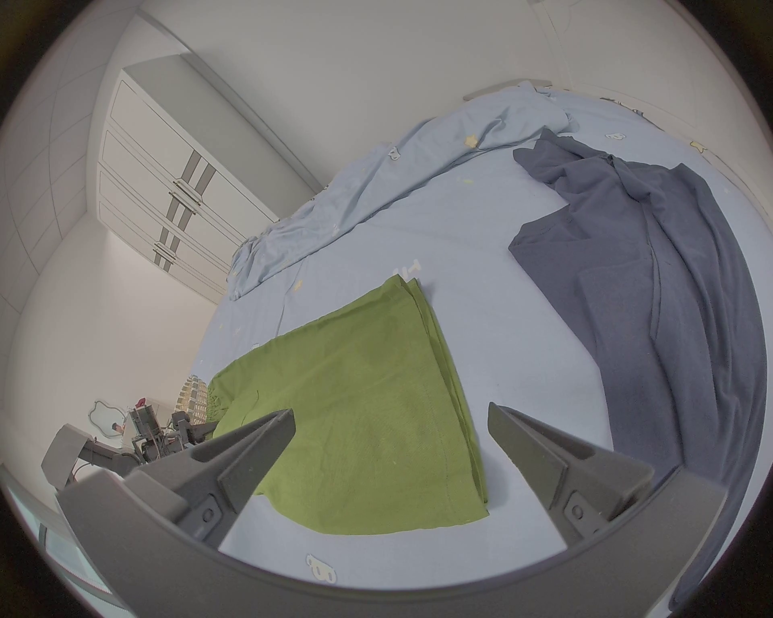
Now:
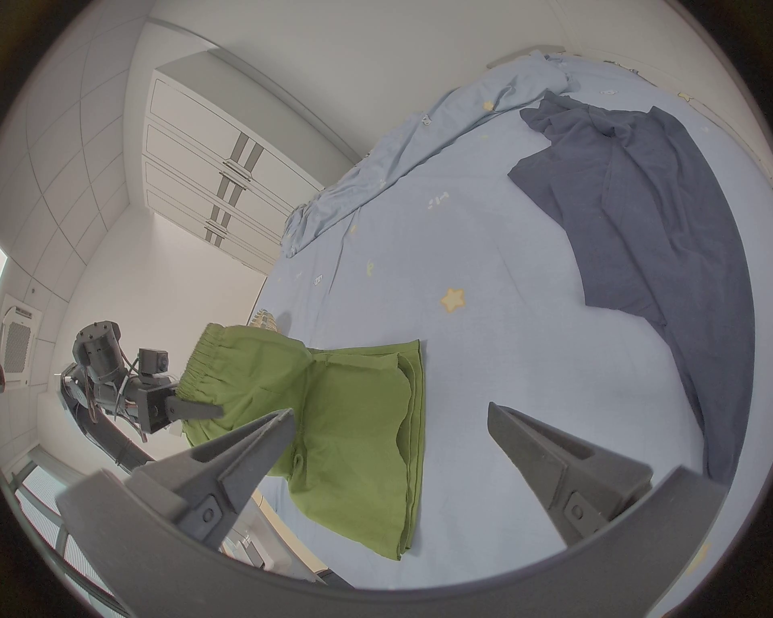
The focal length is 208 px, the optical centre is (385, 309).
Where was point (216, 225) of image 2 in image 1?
[165, 248]
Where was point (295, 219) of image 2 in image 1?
[243, 254]
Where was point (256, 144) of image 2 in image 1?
[208, 165]
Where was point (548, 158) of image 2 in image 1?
[568, 231]
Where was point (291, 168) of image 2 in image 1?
[244, 195]
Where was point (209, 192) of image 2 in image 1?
[159, 212]
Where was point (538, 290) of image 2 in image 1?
hidden
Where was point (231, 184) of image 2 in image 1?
[181, 206]
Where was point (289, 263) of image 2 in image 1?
[232, 308]
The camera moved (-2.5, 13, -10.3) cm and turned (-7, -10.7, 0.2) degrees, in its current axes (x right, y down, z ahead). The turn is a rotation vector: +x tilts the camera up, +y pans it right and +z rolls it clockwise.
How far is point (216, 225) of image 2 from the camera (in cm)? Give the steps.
In image 1: (165, 248)
Lens distortion: too large to triangulate
Depth ~ 157.0 cm
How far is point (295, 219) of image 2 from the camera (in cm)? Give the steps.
In image 1: (243, 254)
Lens distortion: too large to triangulate
Depth ~ 109.9 cm
